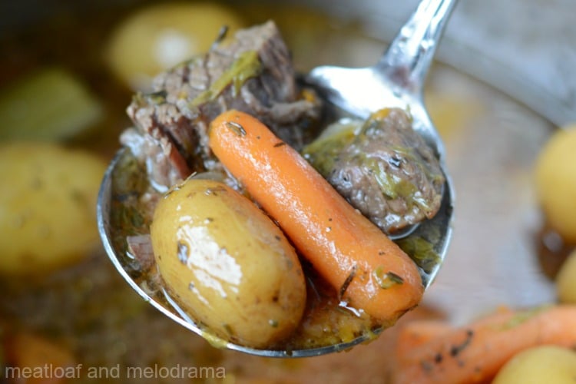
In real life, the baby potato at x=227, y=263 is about 1.3 in long.
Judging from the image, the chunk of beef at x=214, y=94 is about 1.6 in long.
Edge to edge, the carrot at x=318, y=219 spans 0.5 in.
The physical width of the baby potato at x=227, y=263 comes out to 0.9 in.
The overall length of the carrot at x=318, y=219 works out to 2.1 in.
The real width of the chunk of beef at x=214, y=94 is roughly 0.9 in.
